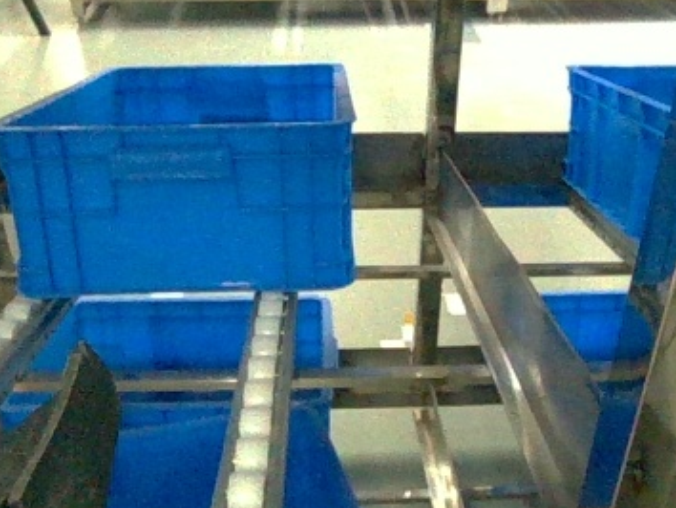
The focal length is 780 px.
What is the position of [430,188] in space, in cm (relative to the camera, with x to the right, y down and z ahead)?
(13.1, -9.5, 109.7)

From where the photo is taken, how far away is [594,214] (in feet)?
3.28

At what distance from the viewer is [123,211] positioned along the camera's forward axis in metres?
0.70

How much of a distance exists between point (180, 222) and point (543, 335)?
1.101 feet

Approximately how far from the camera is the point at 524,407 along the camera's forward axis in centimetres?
59.7

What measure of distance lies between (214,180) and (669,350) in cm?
44.8

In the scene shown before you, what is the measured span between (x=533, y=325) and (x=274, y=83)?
0.60m

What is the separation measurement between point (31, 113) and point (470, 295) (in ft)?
1.58

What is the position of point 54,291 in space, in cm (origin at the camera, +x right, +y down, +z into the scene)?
(-26.1, 3.4, 72.8)

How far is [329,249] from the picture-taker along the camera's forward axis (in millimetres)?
726

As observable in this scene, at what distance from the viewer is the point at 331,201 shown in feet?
2.32

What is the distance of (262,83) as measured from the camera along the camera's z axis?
106.1cm

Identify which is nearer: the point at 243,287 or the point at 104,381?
the point at 104,381

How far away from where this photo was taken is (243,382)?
0.63 meters

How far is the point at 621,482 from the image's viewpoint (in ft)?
1.30

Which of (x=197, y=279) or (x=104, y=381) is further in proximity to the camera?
(x=197, y=279)

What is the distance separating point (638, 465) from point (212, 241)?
1.444 ft

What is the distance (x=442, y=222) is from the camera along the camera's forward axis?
3.350ft

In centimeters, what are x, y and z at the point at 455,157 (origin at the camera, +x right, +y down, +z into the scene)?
(16.7, -13.9, 109.7)

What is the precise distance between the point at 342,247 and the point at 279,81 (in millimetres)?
416
